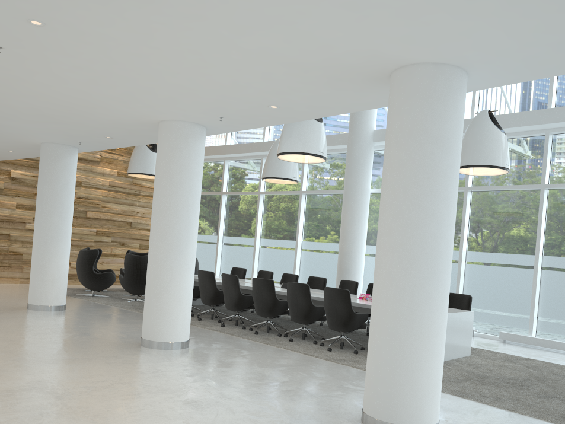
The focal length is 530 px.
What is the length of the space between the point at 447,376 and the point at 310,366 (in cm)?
179

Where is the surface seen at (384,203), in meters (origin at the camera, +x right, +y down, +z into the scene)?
(0.88, -0.07, 4.59)

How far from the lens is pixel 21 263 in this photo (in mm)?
14158

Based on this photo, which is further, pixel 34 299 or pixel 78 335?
pixel 34 299

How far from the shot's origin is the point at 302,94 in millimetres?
5603

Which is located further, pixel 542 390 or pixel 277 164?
pixel 277 164

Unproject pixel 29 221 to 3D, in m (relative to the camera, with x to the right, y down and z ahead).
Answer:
(-6.89, 0.26, 14.29)

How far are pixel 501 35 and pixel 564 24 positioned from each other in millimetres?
399

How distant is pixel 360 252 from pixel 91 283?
21.1ft

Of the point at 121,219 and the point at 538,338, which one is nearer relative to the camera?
the point at 538,338

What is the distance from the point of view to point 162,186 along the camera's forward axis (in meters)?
7.16

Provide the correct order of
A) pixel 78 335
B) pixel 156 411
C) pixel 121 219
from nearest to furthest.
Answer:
1. pixel 156 411
2. pixel 78 335
3. pixel 121 219

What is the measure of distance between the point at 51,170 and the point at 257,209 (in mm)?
7038

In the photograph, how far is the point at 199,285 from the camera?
10.1 m

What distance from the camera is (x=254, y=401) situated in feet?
16.1

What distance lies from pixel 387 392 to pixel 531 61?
2895mm

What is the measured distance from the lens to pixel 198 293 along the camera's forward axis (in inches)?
415

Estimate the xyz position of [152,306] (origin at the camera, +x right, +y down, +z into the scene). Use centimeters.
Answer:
(-177, 129, 704)

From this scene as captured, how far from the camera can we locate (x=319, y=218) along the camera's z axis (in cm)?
1448

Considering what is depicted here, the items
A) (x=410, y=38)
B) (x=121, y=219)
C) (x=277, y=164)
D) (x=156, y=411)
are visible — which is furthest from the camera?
(x=121, y=219)

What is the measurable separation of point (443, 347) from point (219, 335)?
4820 millimetres

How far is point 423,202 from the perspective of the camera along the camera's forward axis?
4359 mm

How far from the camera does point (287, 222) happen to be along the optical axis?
15.2 m
